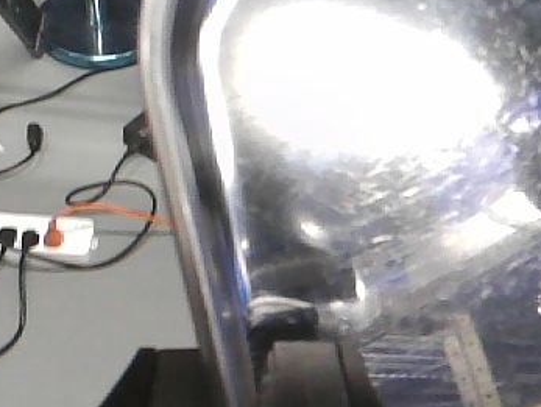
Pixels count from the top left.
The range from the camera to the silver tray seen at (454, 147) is 167 mm.
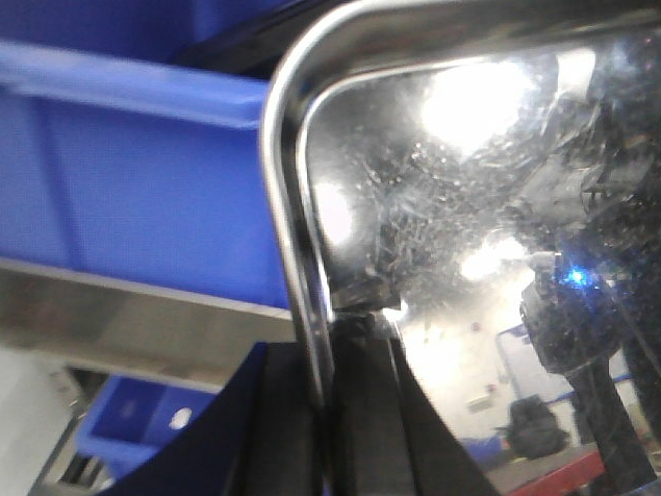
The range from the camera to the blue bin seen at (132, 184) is 301 mm.
